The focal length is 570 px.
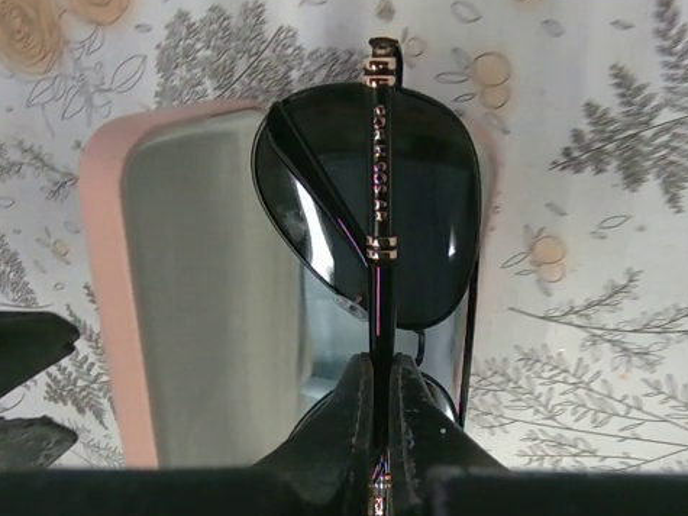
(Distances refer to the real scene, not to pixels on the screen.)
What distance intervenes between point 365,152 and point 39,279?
0.216 meters

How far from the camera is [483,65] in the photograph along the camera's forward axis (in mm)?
172

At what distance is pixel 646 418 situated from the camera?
191mm

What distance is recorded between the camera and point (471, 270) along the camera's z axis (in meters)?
0.138

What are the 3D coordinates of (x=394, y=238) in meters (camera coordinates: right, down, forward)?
(0.011, -0.004, 0.127)

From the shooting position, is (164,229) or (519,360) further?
(519,360)

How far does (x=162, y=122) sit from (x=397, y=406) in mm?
90

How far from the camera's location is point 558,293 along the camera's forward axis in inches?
7.39

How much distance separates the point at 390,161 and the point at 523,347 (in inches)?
4.27

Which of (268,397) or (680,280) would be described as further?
(268,397)

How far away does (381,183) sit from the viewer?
12.3 centimetres

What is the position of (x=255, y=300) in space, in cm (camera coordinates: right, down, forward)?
(-3.4, 1.7, 22.4)

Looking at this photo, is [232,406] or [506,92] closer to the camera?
[506,92]

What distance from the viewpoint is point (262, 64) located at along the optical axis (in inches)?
7.82

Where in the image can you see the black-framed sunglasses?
(410,192)

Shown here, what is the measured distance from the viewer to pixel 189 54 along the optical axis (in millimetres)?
207

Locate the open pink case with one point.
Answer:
[122,308]

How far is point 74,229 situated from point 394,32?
0.544 ft

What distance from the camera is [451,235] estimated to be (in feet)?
0.435
